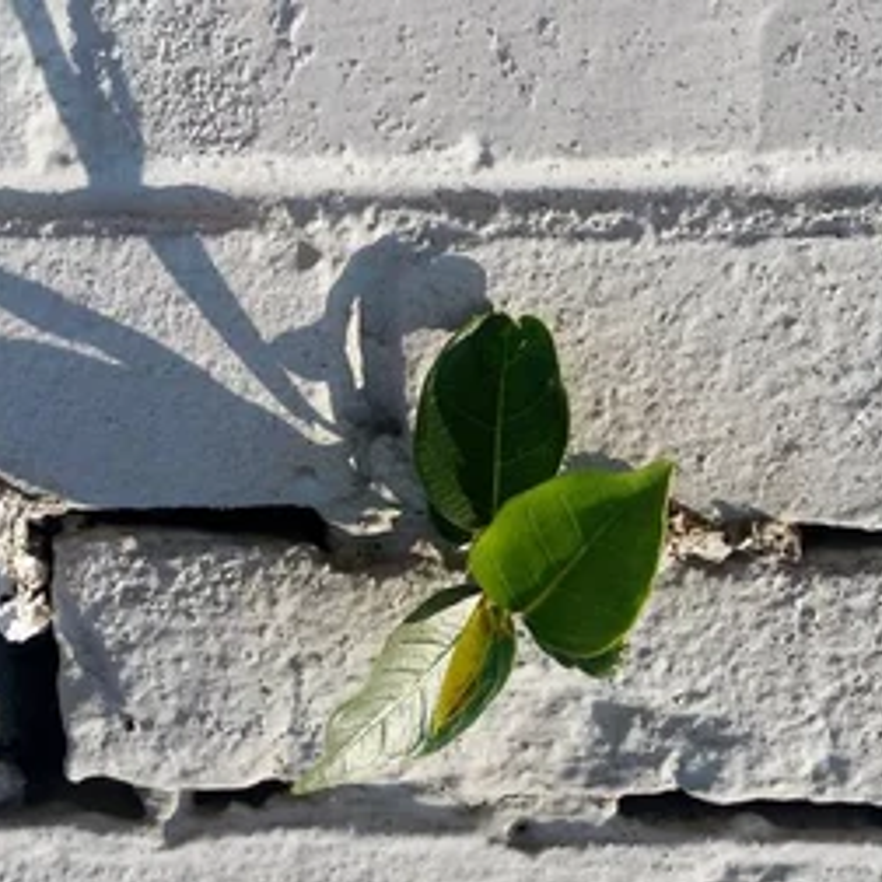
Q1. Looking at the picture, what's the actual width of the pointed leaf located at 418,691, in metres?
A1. about 0.019 metres

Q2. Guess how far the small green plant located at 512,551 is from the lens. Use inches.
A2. about 17.1 inches

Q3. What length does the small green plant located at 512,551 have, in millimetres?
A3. about 70 millimetres

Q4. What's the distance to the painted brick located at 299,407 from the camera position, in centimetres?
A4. about 46.0 centimetres

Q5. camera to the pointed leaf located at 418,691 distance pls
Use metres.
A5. about 0.451 metres

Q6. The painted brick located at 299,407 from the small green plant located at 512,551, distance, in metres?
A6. about 0.048 metres

